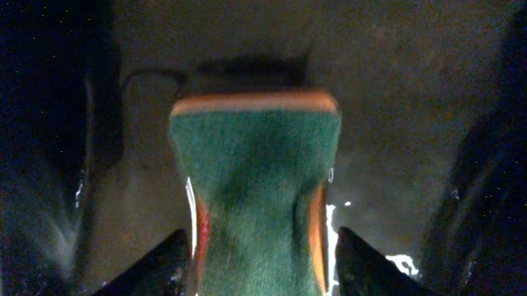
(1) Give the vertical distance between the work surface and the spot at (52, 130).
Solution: About 0.0 centimeters.
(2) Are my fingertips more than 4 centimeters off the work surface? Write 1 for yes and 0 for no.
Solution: 0.
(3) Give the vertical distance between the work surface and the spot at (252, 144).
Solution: About 3.4 centimeters.
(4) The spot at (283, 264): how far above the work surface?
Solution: About 4.1 centimeters.
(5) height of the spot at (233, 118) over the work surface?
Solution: About 3.4 centimeters.
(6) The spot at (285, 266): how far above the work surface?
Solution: About 4.1 centimeters.
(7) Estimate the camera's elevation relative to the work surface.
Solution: About 11.4 centimeters.
